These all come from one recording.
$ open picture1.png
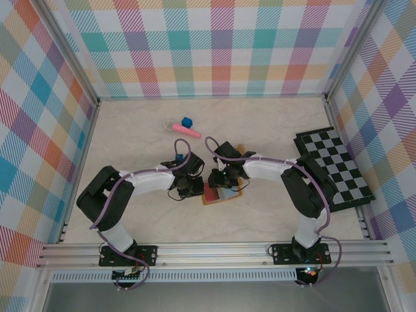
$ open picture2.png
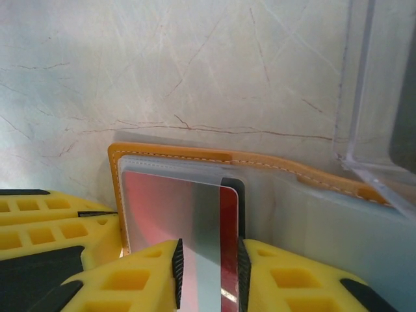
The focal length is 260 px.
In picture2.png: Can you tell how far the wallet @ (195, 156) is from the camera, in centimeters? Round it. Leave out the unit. 10
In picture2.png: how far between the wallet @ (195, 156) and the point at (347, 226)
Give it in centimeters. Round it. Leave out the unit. 6
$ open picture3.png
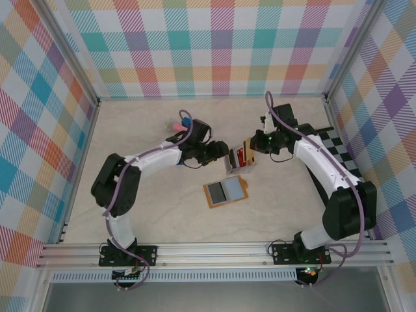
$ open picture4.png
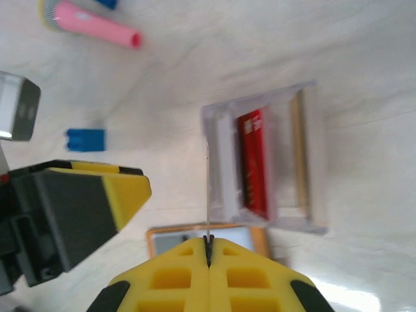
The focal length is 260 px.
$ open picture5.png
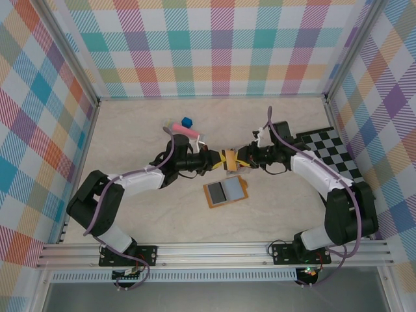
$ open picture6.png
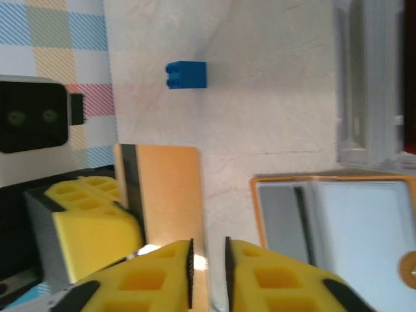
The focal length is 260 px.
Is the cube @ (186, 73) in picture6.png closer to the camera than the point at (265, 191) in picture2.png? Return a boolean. False
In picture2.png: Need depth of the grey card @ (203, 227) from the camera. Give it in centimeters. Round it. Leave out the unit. 10
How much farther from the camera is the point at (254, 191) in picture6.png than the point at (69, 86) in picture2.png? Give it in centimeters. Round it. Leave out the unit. 16
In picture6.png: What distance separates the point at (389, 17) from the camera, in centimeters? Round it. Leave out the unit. 11
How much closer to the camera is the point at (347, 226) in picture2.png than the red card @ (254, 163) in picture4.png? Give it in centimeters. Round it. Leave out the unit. 14
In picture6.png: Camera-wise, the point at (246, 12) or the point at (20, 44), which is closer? point at (246, 12)
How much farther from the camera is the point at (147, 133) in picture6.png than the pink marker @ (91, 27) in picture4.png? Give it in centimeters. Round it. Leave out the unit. 19
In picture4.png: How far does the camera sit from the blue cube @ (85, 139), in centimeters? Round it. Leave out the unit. 34
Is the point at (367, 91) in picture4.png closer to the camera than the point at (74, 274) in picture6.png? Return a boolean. False
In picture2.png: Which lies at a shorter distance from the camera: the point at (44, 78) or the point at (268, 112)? point at (268, 112)
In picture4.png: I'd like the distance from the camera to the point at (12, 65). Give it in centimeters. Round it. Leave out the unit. 49
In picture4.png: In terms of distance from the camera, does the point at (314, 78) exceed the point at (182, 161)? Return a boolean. False
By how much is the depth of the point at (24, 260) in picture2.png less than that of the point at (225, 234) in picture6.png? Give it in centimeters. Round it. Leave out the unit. 26
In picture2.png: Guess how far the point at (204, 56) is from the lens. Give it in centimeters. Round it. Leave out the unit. 9
